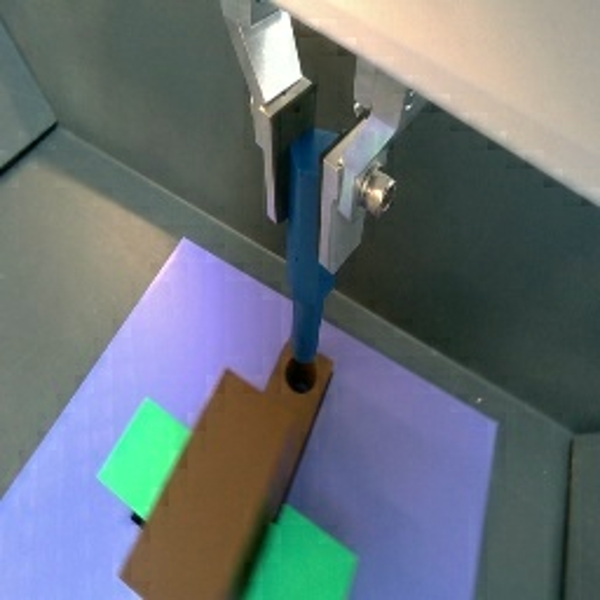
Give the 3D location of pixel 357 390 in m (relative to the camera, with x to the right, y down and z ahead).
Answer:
(0.039, 0.042, 0.224)

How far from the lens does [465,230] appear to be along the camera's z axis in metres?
0.253

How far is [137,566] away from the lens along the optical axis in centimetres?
10.9

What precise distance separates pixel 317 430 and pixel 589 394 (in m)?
0.203

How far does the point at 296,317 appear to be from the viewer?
0.615 ft

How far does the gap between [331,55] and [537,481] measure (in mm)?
265

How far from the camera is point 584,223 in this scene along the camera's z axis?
0.219 m

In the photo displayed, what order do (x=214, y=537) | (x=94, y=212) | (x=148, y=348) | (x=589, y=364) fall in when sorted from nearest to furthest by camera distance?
(x=214, y=537), (x=148, y=348), (x=589, y=364), (x=94, y=212)

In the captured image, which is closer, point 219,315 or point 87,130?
point 219,315

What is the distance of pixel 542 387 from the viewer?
27.3 cm

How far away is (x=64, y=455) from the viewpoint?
0.199 metres

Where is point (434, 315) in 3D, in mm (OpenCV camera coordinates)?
(112, 9, 289)

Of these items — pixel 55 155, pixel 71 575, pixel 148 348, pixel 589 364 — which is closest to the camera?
pixel 71 575

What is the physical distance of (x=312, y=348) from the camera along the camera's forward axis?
0.201 m

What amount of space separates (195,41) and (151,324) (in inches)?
6.37

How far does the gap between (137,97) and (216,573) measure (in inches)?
12.43

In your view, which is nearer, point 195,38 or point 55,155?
point 195,38

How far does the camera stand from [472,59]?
0.206 feet

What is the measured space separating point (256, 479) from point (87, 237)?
288mm

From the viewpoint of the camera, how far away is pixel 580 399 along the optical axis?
0.263 metres

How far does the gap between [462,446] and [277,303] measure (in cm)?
13.1

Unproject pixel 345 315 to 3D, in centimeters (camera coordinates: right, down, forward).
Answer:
(4.5, 1.0, 31.1)

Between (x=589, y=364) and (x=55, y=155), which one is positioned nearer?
(x=589, y=364)
